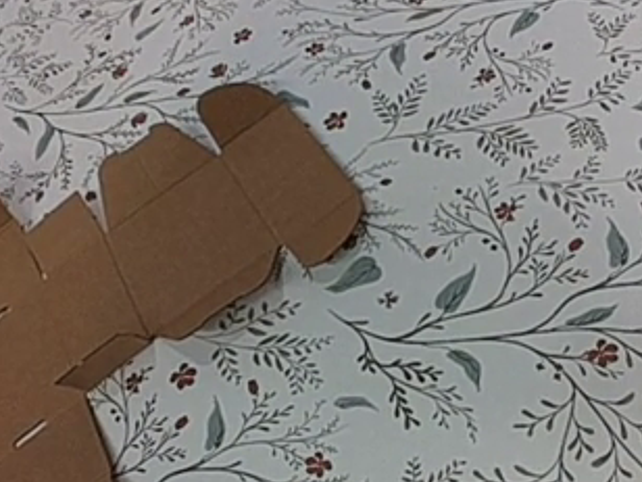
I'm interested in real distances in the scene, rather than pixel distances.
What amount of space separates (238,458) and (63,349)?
158 millimetres

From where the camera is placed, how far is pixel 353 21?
0.54 meters

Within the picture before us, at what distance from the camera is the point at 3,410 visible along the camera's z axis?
0.45 m

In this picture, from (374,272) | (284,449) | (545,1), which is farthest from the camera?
(545,1)

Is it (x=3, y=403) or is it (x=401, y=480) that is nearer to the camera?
(x=401, y=480)

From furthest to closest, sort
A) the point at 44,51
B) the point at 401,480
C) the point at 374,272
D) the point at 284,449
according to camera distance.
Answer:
the point at 44,51, the point at 374,272, the point at 284,449, the point at 401,480

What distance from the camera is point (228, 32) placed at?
0.58m

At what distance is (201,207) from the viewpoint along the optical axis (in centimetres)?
48.4

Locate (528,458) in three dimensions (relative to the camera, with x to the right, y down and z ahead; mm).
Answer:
(103, 109, 334)

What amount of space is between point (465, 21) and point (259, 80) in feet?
0.53

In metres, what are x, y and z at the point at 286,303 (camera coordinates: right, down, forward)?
(-0.021, 0.037, 0.425)

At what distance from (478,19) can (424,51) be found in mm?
49

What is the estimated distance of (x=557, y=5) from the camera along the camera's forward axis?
0.49 metres

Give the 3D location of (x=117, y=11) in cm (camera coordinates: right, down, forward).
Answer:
(-20.3, -22.4, 65.9)

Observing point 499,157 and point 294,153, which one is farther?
point 294,153

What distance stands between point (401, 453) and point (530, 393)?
0.07m

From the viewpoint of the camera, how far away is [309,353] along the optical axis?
1.326 ft

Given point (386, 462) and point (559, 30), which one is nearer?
point (386, 462)

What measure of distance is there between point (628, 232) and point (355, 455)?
0.20 meters

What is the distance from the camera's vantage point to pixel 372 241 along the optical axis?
0.43m

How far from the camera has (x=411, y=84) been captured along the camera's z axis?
48.7 cm

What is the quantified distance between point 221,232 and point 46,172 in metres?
0.20

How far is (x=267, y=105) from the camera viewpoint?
20.19 inches
